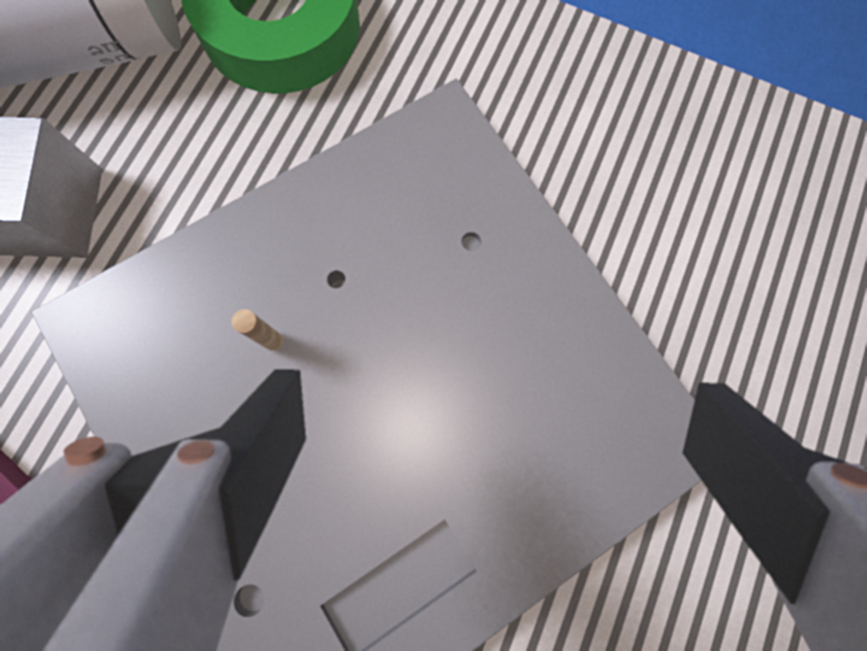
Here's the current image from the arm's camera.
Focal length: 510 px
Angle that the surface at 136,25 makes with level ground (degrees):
80
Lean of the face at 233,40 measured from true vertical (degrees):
90
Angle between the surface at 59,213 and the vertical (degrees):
0
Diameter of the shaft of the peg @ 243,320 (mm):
7
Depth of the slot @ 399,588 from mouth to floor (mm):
4
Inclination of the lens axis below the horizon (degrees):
77
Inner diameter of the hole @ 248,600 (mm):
9
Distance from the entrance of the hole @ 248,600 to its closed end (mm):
6
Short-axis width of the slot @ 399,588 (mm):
19
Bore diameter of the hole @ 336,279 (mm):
7
